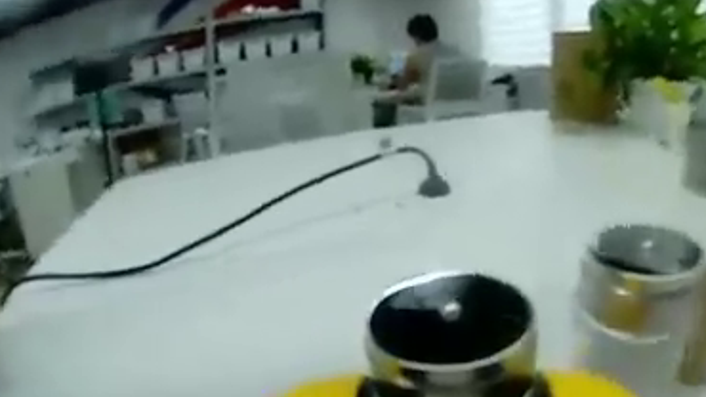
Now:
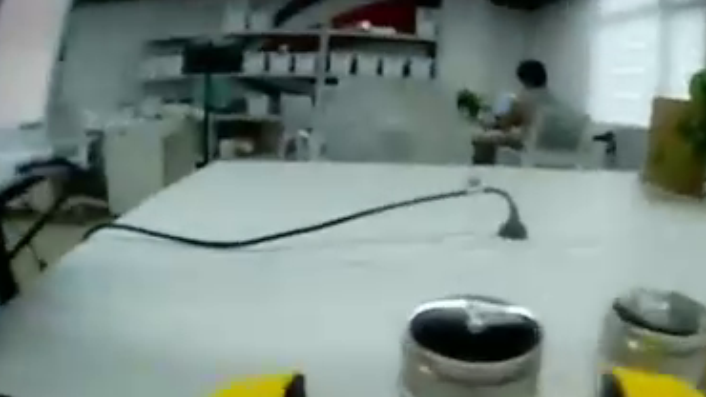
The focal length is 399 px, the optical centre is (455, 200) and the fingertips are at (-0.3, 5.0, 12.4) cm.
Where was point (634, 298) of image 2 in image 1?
[609, 239]
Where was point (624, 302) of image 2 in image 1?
[600, 245]
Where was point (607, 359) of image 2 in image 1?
[589, 312]
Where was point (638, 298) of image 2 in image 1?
[614, 239]
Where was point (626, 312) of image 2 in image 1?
[606, 255]
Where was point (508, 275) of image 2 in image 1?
[443, 235]
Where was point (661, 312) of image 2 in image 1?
[644, 250]
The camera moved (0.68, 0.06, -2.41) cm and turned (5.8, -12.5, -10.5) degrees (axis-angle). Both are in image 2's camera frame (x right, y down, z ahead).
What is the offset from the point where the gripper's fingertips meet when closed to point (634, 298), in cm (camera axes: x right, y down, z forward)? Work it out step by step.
Match in image 1: (609, 239)
Lens distortion: too large to triangulate
Depth ≈ 14.2 cm
Right of the camera ≈ 7.0 cm
Down from the camera ≈ 3.8 cm
Offset = (right, down, depth) - fingertips = (7.0, 3.8, 14.2) - (-0.3, 5.0, 12.4) = (7.3, -1.2, 1.8) cm
Between the fingers? no
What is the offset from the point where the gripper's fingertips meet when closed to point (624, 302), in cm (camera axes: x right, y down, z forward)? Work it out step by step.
Match in image 1: (600, 245)
Lens distortion: too large to triangulate
Depth ≈ 13.9 cm
Right of the camera ≈ 6.5 cm
Down from the camera ≈ 3.9 cm
Offset = (right, down, depth) - fingertips = (6.5, 3.9, 13.9) - (-0.3, 5.0, 12.4) = (6.8, -1.1, 1.5) cm
Between the fingers? no
